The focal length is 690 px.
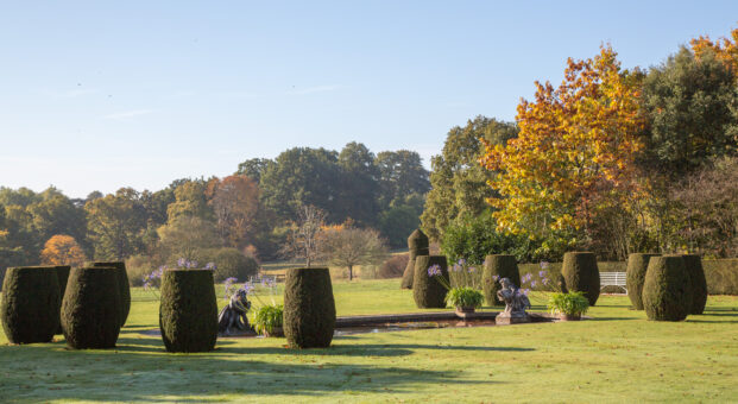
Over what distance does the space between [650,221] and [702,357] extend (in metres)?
19.7

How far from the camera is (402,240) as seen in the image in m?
72.1

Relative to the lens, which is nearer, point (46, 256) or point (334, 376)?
point (334, 376)

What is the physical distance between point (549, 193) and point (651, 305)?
13915 millimetres

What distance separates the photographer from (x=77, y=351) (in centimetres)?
1238

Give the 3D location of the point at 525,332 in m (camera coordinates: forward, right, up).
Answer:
(14.48, 3.28, -2.72)

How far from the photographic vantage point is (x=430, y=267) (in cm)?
2039

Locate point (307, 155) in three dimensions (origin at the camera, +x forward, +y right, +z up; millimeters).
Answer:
(77000, -6882, 5228)

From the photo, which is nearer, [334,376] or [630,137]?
[334,376]

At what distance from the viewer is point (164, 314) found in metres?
11.7

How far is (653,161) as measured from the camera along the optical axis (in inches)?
1150

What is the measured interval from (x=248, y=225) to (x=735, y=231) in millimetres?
48256

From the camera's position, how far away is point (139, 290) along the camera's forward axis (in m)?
43.9

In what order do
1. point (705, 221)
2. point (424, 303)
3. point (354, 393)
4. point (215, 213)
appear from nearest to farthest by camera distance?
point (354, 393), point (424, 303), point (705, 221), point (215, 213)

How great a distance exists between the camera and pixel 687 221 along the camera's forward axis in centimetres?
2797

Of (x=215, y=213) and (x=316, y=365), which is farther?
(x=215, y=213)

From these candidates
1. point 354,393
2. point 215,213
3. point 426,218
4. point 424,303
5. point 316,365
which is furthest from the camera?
point 215,213

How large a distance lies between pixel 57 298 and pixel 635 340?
11319 millimetres

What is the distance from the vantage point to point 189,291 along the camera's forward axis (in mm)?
11641

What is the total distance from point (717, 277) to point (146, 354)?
68.4 feet

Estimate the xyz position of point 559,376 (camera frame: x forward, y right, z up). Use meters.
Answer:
(9.02, 2.48, -2.27)

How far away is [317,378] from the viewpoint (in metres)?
9.09

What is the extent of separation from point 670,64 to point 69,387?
28576 millimetres
